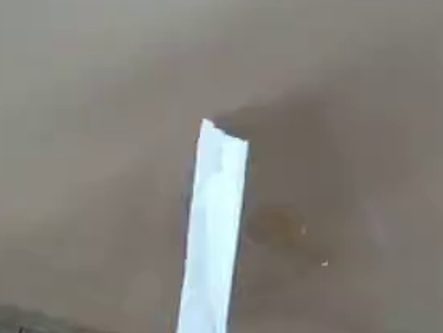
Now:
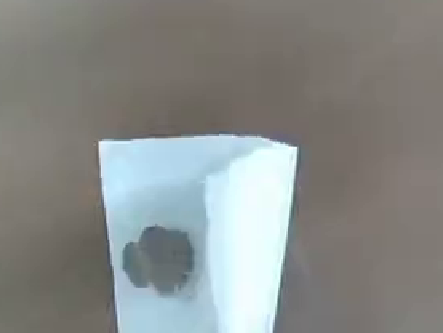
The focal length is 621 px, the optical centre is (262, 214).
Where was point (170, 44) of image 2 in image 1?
[280, 70]
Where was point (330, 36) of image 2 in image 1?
[397, 61]
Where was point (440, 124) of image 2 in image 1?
out of view
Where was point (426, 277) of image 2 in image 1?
out of view
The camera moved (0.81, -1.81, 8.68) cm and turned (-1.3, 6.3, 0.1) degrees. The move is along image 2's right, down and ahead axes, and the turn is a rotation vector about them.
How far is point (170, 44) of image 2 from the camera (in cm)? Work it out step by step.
Same point in image 1: (280, 70)
Lens distortion: small
Without the rotation = (280, 70) rotated by (1.3, -6.3, -0.1) degrees = (211, 55)
Shift in x = 211 - 170 = 41 px
Pixels from centre = 211 - 262 = -51 px
Depth = (focal length × move right - pixels from centre × move ahead) / shift = (621 × 0.81 - (-51) × 8.68) / 41 = (503.01 - (-442.68)) / 41 = 945.69 / 41 = 23.1 cm
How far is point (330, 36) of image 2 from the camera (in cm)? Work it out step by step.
Same point in image 1: (397, 61)
Lens distortion: small
Without the rotation = (397, 61) rotated by (1.3, -6.3, -0.1) degrees = (327, 49)
Shift in y = 49 - 36 = 13 px
Pixels from centre = 49 - 214 = -165 px
Depth = (focal length × move down - pixels from centre × move ahead) / shift = (621 × (-1.81) - (-165) × 8.68) / 13 = (-1124.01 - (-1432.2)) / 13 = 308.19 / 13 = 23.7 cm
